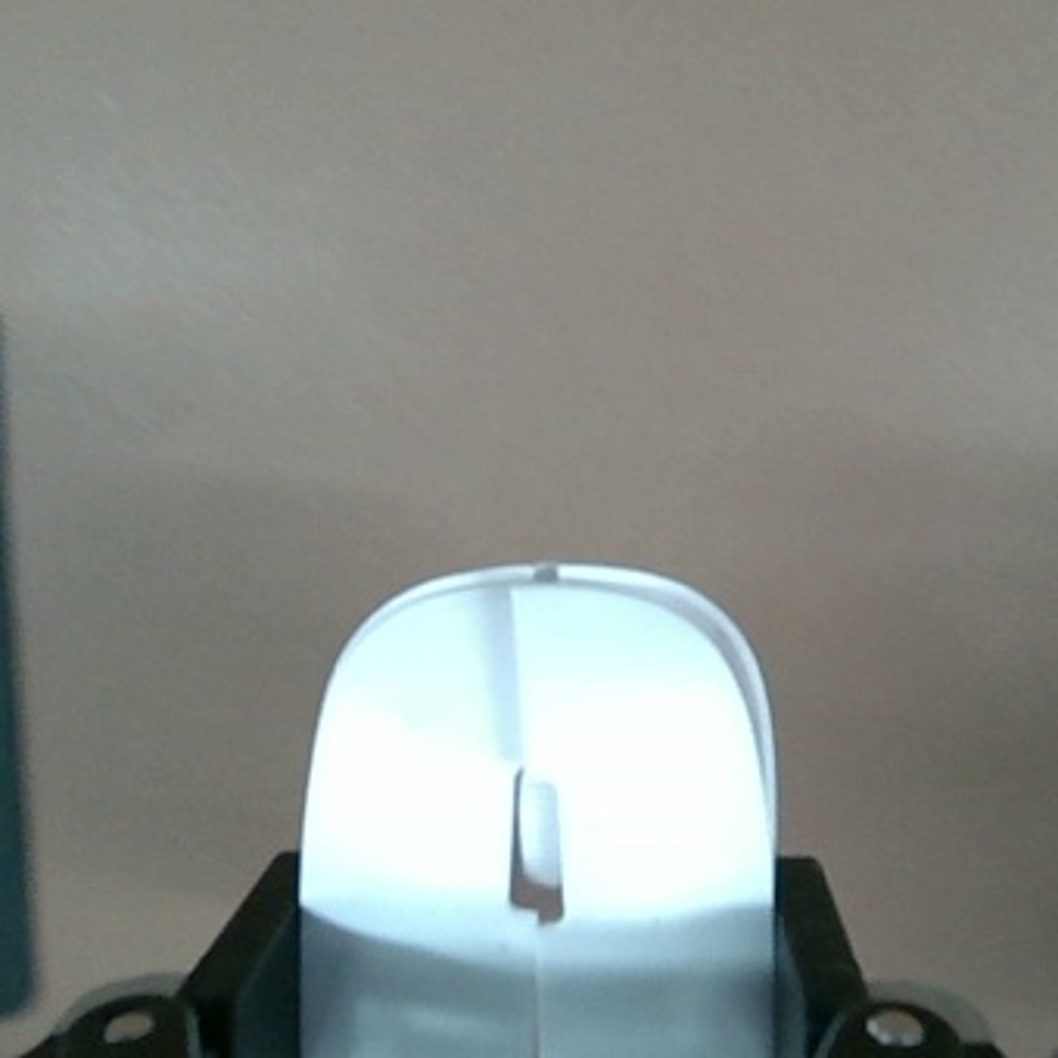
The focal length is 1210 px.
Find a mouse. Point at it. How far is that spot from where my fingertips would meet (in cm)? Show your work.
Where the fingertips would meet: pixel (544, 955), depth ~ 16.4 cm
Mouse: pixel (536, 841), depth ~ 13.2 cm
Forward = object depth - fingertip depth = 13.2 - 16.4 = -3.2 cm
Right of the fingertips ~ 0.1 cm
Down from the fingertips ~ -2.5 cm
Straight-line distance = sqrt(forward**2 + right**2 + down**2) = sqrt((-3.2)**2 + 0.1**2 + (-2.5)**2) = 4.1 cm
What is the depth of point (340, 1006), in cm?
13.4
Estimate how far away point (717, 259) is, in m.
0.312
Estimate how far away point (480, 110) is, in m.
0.312
